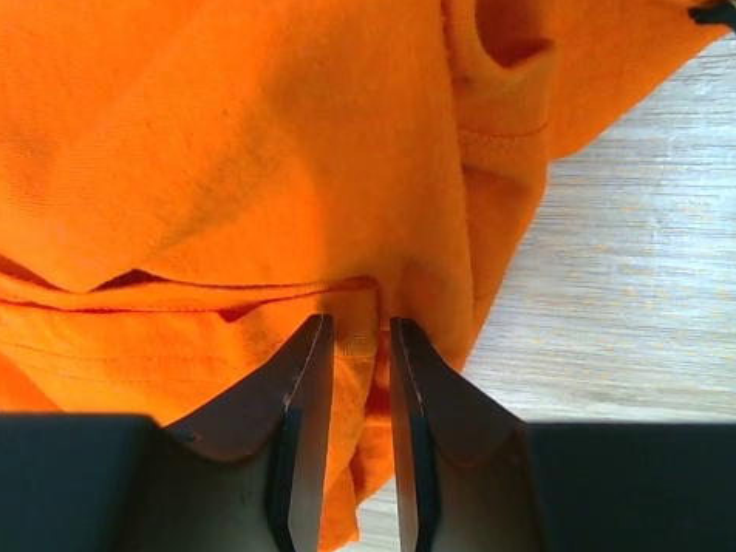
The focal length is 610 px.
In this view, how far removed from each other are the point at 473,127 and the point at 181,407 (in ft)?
0.387

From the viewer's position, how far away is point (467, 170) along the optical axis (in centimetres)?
11.6

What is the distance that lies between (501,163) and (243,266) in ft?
0.202

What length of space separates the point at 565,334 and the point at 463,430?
0.316 feet

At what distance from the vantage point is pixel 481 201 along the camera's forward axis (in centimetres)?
12.4

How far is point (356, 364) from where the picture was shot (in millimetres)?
156

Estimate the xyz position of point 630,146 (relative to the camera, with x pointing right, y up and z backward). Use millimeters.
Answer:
(61, 30, -138)

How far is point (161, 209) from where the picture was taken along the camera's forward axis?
107mm

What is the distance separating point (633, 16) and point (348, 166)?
0.057 meters

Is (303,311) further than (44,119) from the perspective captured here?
Yes

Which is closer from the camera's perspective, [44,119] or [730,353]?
[44,119]

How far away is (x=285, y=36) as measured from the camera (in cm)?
8.4

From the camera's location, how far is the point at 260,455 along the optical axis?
61 millimetres

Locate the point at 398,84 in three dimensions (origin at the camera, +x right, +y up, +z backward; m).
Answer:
(0.004, 0.028, -0.088)

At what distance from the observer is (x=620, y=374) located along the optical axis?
16.5 centimetres

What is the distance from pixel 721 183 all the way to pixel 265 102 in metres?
0.107

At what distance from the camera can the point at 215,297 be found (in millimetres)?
155

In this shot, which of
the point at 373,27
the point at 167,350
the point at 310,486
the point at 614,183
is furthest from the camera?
the point at 167,350

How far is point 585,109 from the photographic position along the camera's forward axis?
0.120m

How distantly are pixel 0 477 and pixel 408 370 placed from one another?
7.6 cm

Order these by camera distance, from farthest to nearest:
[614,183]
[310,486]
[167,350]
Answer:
1. [167,350]
2. [614,183]
3. [310,486]

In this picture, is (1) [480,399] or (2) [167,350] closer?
(1) [480,399]

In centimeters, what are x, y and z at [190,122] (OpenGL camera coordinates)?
(-2.8, 2.4, -9.4)
